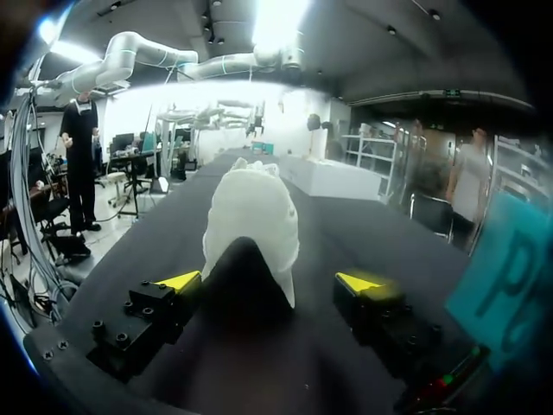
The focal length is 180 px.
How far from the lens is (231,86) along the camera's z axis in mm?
3523

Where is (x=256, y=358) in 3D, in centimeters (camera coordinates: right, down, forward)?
(-1.0, 10.6, 9.9)

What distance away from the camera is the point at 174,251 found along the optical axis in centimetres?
20.9

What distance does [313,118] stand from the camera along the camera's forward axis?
4387 millimetres

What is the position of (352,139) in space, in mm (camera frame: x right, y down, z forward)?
(2187, -1876, 4285)

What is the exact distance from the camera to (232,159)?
53.80 inches

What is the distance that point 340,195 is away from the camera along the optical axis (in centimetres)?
56.2

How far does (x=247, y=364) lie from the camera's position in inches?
3.65

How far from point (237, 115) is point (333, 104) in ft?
11.680

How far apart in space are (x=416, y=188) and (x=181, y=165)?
16.133 ft

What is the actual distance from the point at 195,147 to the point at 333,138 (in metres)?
3.663

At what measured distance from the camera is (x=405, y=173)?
8.787ft

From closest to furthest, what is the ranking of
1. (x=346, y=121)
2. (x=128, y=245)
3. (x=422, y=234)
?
(x=128, y=245), (x=422, y=234), (x=346, y=121)

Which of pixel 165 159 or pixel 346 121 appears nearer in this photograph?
pixel 165 159

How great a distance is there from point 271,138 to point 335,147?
73.38 inches

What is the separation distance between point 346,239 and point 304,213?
12.4cm

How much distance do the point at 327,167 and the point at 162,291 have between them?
0.525m

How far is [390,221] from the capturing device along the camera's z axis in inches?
15.79

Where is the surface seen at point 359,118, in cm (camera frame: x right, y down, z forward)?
(264.6, -268.6, 444.8)

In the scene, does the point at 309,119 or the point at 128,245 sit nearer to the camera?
the point at 128,245

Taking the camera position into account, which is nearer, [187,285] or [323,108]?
[187,285]

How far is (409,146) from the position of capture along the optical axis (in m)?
2.530

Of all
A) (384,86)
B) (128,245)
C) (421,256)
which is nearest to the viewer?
(128,245)
